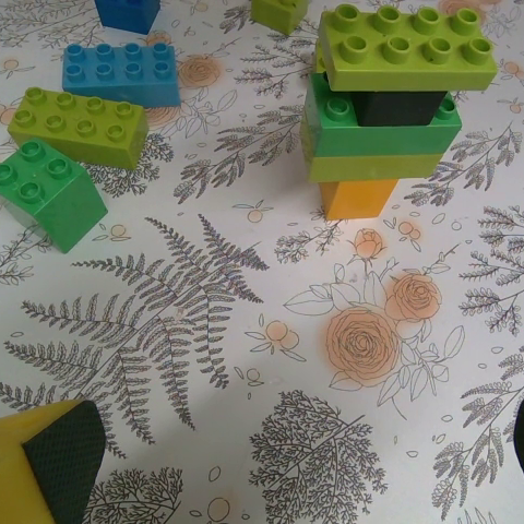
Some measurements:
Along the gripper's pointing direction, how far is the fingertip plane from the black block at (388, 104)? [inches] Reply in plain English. The fingertips would draw even with the black block at (388, 104) after a forward move of 4.2in.
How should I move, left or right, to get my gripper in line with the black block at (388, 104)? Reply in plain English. From the hand's current position, the black block at (388, 104) is to the right.
